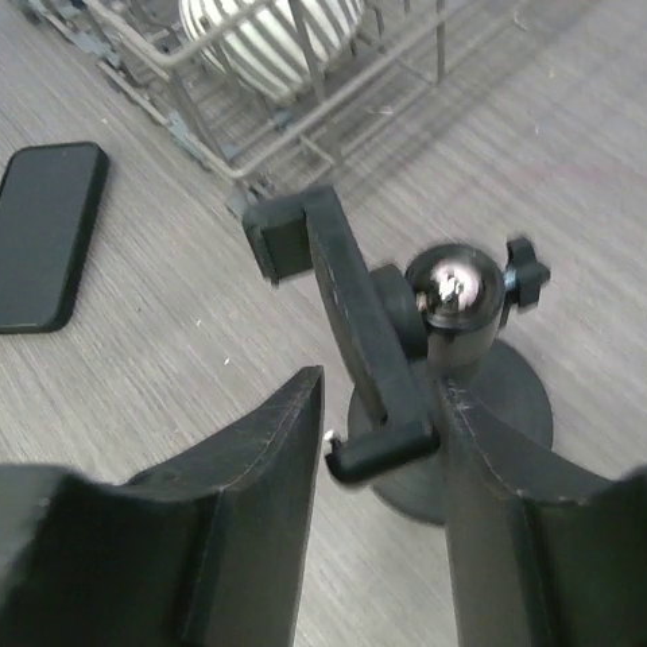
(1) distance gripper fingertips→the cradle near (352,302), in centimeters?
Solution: 3.7
